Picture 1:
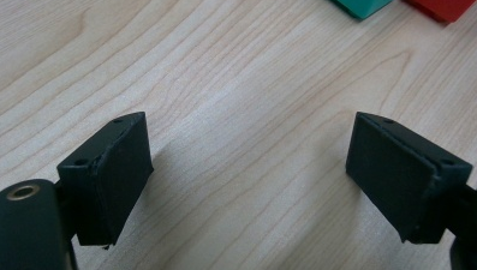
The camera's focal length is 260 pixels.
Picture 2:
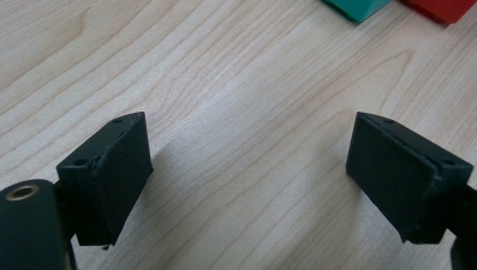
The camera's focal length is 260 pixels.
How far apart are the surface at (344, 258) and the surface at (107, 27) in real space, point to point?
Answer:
148 mm
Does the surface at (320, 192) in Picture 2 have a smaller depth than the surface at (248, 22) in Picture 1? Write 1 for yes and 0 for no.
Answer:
1
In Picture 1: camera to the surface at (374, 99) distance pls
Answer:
119 mm
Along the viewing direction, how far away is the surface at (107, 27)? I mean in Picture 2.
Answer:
131 mm
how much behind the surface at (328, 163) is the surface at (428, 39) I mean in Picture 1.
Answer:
29 mm
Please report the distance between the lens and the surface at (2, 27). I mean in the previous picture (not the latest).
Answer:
129 mm
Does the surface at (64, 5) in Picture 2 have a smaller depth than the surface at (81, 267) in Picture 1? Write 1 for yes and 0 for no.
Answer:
0
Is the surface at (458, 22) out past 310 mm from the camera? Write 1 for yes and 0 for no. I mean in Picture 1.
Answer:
0
